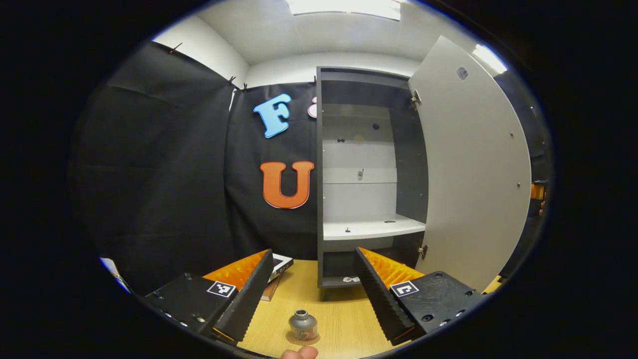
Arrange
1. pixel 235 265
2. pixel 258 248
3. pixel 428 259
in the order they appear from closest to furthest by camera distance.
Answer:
pixel 235 265 → pixel 428 259 → pixel 258 248

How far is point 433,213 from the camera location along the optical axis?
14.66 inches

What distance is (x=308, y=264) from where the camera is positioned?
73.0 cm

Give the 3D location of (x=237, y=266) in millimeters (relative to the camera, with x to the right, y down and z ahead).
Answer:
(-63, 76, 97)

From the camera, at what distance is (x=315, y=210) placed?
0.805 metres

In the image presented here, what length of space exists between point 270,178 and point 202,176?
391 mm

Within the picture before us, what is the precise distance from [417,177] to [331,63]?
4.557 ft

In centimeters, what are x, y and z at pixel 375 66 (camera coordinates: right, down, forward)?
(53.2, -120.6, 103.6)

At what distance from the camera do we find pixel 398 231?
0.382m

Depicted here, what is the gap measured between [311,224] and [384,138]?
59.5 centimetres

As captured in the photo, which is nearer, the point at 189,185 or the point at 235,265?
the point at 235,265

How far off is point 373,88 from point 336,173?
0.421 m

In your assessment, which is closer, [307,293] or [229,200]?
[307,293]

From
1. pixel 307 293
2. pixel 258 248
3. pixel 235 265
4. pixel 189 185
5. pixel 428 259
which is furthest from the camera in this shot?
pixel 258 248

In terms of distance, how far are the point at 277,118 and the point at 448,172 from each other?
3.089 feet

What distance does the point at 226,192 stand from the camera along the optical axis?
2.738ft

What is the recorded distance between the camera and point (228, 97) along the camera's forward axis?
0.823 metres

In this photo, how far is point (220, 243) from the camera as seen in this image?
2.428ft

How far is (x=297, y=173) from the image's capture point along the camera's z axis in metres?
0.842

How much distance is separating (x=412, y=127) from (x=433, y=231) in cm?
40.9

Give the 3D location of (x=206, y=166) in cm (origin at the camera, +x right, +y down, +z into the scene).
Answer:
(-61.1, -8.7, 71.9)

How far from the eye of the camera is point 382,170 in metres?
0.651

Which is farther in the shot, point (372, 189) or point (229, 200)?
point (229, 200)
